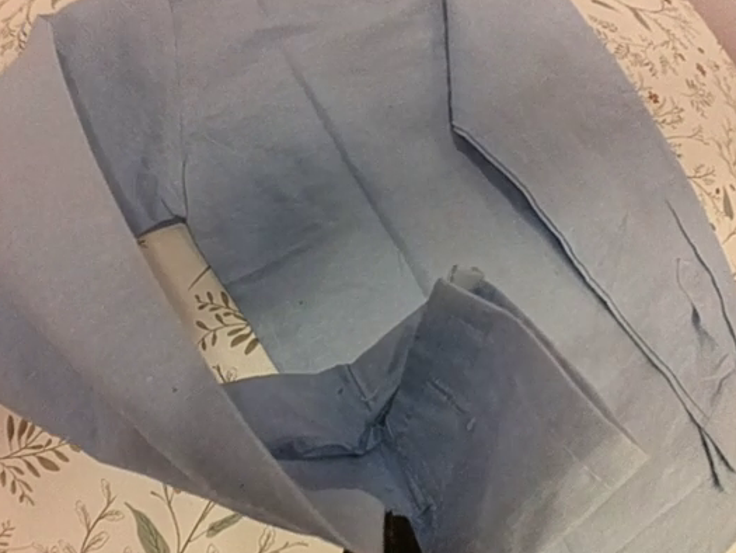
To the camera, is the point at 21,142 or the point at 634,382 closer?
the point at 21,142

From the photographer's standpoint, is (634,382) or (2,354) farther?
(634,382)

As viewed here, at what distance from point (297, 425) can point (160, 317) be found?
0.119 m

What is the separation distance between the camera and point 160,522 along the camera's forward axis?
0.654ft

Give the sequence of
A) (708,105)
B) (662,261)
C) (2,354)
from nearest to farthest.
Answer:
(2,354) → (662,261) → (708,105)

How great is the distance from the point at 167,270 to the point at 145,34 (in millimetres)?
162

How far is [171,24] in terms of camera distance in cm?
26.7

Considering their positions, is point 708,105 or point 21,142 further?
point 708,105

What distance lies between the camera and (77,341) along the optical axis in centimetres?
21.7

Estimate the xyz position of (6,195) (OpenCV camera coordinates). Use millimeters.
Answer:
(-209, -48, 220)

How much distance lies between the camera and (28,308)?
0.699ft

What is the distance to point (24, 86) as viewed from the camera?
0.237m

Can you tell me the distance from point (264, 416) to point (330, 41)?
0.230 meters

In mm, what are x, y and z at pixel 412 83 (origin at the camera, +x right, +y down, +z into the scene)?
(28, -125, 291)

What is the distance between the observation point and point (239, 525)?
0.208 m

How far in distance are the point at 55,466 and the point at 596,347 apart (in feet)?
1.035

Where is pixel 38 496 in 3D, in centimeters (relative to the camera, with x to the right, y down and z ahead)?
(-17.0, 11.0, 18.7)

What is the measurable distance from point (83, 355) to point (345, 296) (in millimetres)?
143

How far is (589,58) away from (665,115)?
0.090 meters

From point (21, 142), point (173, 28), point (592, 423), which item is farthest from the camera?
point (173, 28)

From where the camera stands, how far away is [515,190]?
0.288 metres

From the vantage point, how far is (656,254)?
298mm

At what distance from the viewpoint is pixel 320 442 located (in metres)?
0.141
